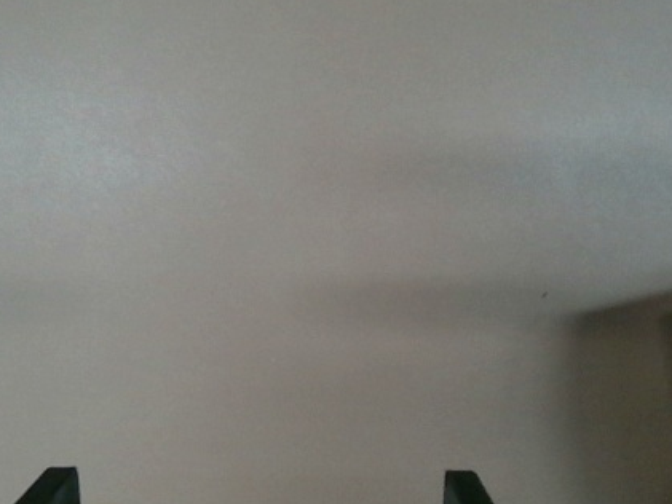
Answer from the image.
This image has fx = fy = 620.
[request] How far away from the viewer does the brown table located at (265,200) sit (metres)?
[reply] Approximately 0.443 metres
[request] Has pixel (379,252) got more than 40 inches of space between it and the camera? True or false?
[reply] False
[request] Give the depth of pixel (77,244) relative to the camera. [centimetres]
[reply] Approximately 43.6 centimetres
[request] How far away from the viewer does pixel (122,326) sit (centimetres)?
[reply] Approximately 44.8 centimetres
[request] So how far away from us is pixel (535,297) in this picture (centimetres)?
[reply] Approximately 46.9 centimetres
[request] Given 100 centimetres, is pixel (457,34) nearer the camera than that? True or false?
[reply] True
